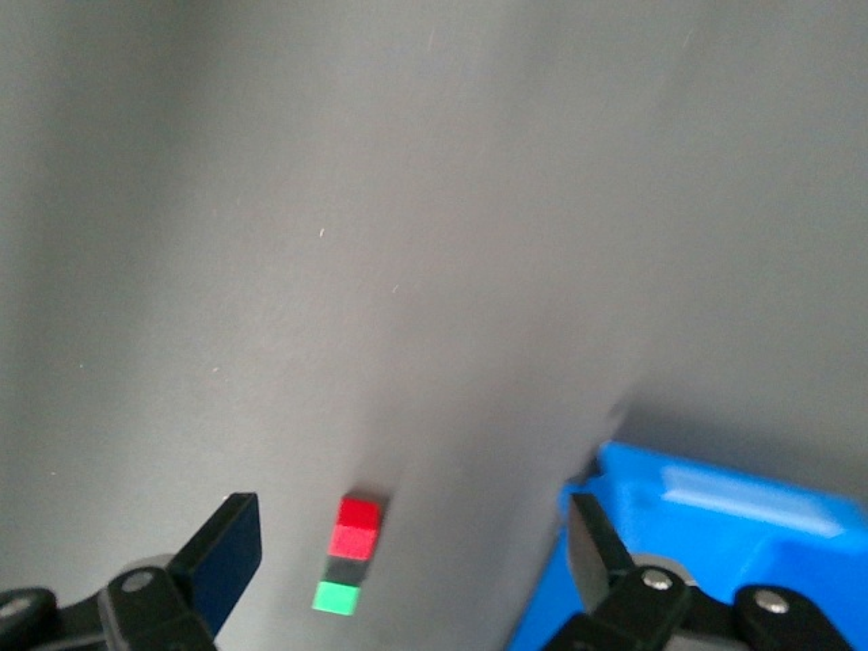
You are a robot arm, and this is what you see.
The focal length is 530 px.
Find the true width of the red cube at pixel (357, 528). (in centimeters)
Around 3.8 centimeters, I'd say.

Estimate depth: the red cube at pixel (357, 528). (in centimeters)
The camera is 45.5 centimeters from the red cube at pixel (357, 528).

